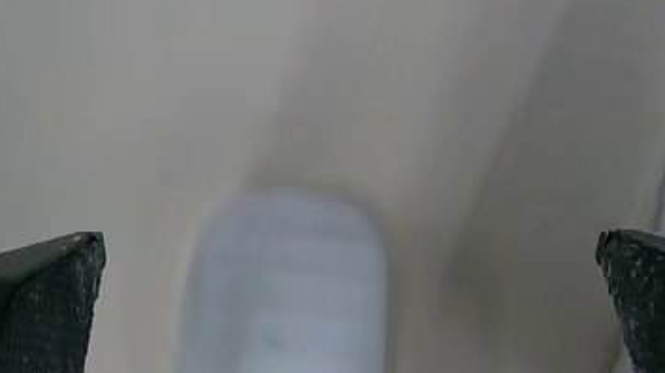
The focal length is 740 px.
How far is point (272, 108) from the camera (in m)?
0.165
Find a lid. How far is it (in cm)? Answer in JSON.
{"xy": [281, 341], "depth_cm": 14.7}
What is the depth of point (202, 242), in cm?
15.7
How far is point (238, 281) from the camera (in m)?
0.152
